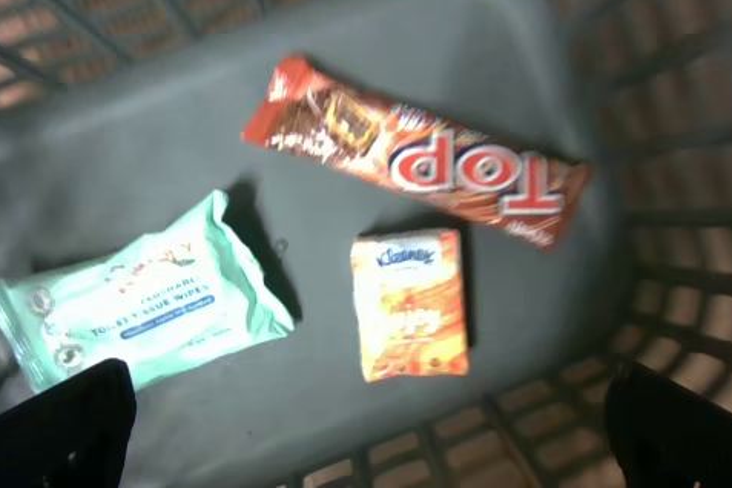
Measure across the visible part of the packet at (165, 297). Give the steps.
Real span ≈ 12.8 cm
Endpoints: (16, 357), (256, 261)
Span in the image = √((256 − 16)² + (357 − 261)²) = 258 px
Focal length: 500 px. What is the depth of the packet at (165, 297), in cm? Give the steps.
Distance from the camera = focal length × real span / span in the image = 500 × 12.8 / 258 = 24.8 cm
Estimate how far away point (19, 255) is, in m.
0.263
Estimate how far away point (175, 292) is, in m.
0.241
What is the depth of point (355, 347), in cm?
27.1
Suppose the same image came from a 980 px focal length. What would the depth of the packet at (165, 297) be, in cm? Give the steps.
Distance from the camera = focal length × real span / span in the image = 980 × 12.8 / 258 = 48.6 cm
